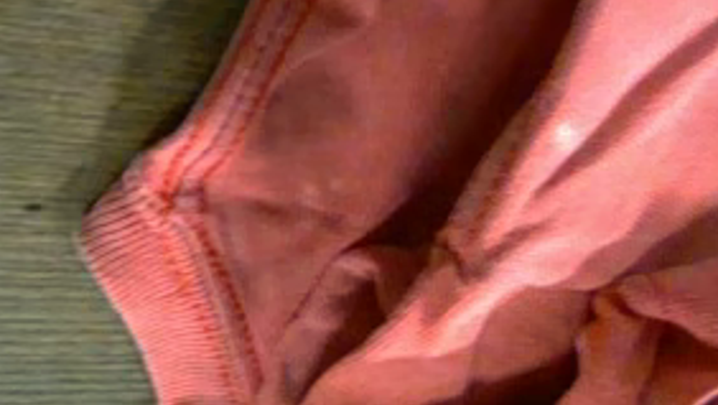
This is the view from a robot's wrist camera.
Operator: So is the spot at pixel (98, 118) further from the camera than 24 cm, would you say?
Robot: No
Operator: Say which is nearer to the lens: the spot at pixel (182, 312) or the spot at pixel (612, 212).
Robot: The spot at pixel (612, 212)
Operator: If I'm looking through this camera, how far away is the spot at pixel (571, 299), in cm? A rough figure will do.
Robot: 13 cm
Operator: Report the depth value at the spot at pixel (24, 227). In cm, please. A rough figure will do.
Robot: 14 cm
